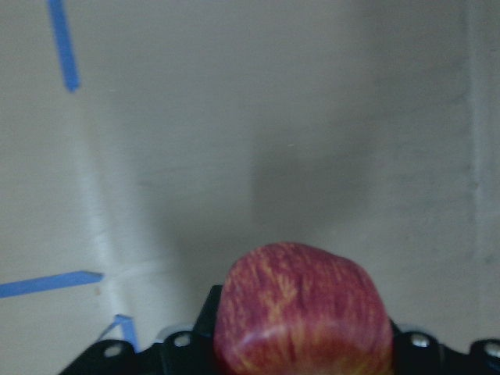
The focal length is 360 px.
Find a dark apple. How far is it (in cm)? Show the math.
Pixel: (301, 312)
Opposite edges: (219, 308), (383, 308)
Size in pixels = 383 - 219 = 164 px
Physical size ~ 5.1 cm
Distance from the camera = focal length * physical size / size in pixels = 360 * 5.1 / 164 = 11.2 cm
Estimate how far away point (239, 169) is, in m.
0.20
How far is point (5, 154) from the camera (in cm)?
20.0
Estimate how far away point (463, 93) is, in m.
0.20
